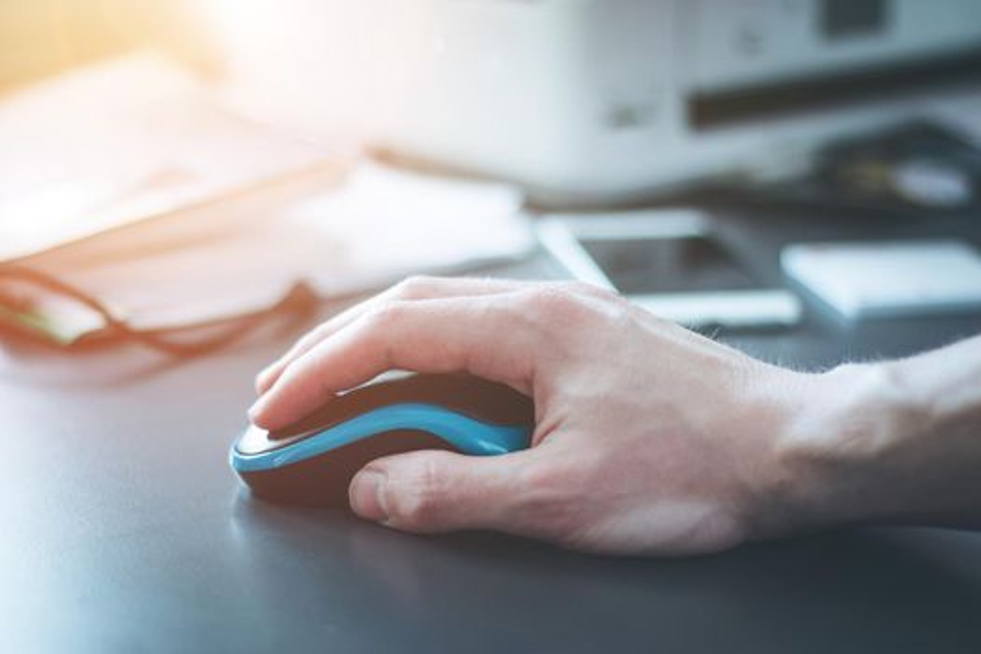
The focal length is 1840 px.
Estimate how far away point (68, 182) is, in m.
0.770
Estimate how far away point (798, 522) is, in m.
0.542
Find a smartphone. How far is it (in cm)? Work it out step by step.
Position in the image: (668, 268)
Edge pixels: (539, 223), (800, 312)
Size in pixels = √((800 − 539)² + (312 − 223)²) = 276 px
True size ≈ 11.3 cm
Distance from the camera = focal length × true size / size in pixels = 1840 × 11.3 / 276 = 75.3 cm
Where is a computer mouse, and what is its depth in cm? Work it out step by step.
Position in the image: (380, 434)
Edge pixels: (234, 468), (529, 400)
Size in pixels = √((529 − 234)² + (468 − 400)²) = 303 px
True size ≈ 9.1 cm
Distance from the camera = focal length × true size / size in pixels = 1840 × 9.1 / 303 = 55.3 cm
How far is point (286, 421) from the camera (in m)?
0.563
